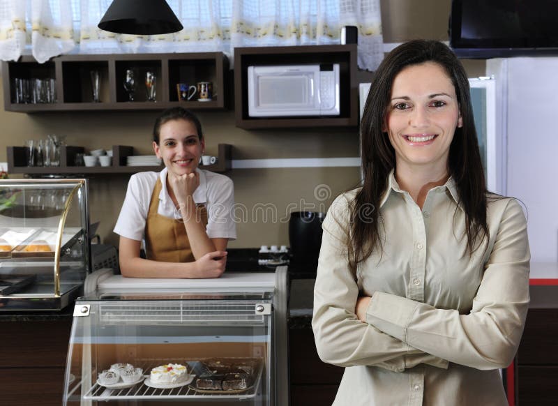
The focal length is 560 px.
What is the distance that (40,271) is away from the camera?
6.94 ft

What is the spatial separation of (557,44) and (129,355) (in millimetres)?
2759

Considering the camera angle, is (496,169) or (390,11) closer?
(496,169)

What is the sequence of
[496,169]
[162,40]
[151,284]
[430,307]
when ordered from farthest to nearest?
[162,40], [496,169], [151,284], [430,307]

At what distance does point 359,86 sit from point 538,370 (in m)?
1.68

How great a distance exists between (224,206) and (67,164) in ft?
4.20

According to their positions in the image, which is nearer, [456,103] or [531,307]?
[456,103]

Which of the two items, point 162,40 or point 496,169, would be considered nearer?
point 496,169

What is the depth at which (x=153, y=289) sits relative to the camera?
2029 mm

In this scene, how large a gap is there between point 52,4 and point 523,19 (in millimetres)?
2834

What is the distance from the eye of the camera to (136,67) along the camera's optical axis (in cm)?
354

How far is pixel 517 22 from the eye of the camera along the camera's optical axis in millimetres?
3109

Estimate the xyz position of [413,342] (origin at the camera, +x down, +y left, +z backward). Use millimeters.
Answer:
(298, -288, -1194)

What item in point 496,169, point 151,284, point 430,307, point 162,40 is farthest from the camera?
point 162,40

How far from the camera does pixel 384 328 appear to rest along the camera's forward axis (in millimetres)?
1222

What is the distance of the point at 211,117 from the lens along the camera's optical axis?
3629mm

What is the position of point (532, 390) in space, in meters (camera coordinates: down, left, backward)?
(0.76, -1.03, -2.27)

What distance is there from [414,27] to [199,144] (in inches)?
69.3

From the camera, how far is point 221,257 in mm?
2229

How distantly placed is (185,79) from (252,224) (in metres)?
1.03

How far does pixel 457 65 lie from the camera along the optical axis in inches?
50.1

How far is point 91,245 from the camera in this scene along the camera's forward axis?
2.31 metres

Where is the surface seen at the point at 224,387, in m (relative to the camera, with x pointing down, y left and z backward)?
(0.61, 0.18, -1.84)
